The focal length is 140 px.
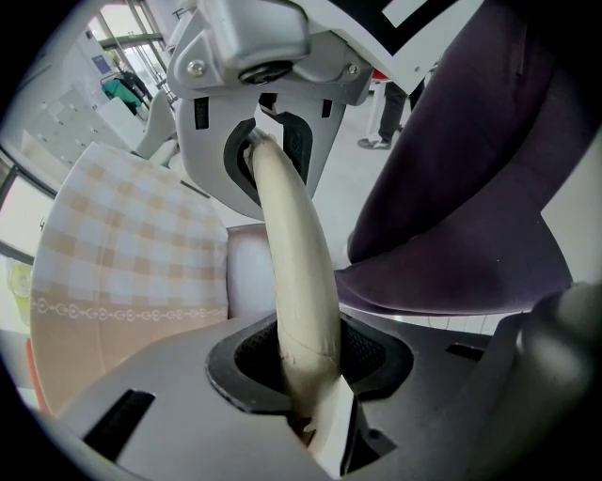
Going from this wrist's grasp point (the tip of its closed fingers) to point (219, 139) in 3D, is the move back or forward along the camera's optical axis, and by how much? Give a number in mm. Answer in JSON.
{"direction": "back", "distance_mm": 50}

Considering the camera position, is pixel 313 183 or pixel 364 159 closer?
pixel 313 183

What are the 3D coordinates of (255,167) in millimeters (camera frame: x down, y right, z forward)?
(-54, -36, 97)

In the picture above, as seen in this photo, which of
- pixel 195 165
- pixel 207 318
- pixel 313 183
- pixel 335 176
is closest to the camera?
pixel 195 165

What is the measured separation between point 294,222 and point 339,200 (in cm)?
85.0

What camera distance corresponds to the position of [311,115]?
0.238 feet

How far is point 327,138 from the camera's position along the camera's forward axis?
91 mm

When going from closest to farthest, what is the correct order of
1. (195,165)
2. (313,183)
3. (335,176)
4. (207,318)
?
(195,165) < (313,183) < (207,318) < (335,176)

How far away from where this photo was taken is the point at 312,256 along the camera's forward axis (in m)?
0.07

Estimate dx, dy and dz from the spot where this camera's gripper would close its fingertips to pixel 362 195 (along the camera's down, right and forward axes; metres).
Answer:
(-0.335, 0.370, 0.748)

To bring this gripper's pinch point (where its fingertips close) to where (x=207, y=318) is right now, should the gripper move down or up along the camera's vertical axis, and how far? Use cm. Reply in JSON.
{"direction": "down", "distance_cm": 12.7}

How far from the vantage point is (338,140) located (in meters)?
0.98

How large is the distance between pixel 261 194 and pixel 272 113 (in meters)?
0.05

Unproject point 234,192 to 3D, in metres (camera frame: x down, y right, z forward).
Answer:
(-0.033, -0.047, 0.089)

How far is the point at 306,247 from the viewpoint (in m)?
0.07

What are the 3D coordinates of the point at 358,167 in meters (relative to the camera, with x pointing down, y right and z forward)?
(-0.509, 0.388, 0.906)

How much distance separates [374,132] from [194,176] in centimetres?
136.7

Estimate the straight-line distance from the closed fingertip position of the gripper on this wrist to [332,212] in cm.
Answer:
79.2

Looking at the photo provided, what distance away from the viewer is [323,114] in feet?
0.25

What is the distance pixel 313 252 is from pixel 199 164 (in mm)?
81

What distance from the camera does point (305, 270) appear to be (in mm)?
70

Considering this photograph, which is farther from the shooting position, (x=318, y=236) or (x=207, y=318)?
(x=207, y=318)

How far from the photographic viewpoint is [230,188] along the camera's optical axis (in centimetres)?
8.6

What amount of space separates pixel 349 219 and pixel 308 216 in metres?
0.80

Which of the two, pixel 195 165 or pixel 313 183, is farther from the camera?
pixel 313 183

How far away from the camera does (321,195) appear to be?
0.88 meters
